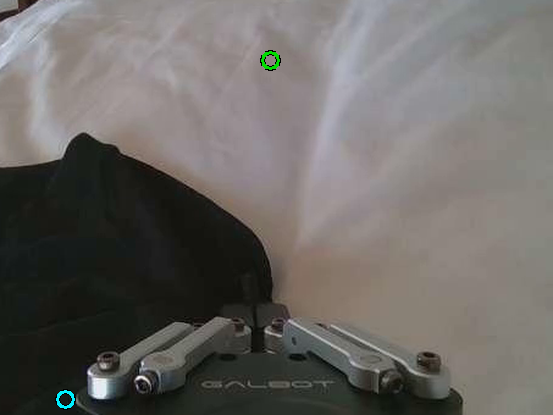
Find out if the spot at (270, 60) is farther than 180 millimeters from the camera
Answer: yes
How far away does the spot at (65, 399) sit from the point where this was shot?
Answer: approx. 174 millimeters
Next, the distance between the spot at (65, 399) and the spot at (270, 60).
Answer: approx. 271 millimeters
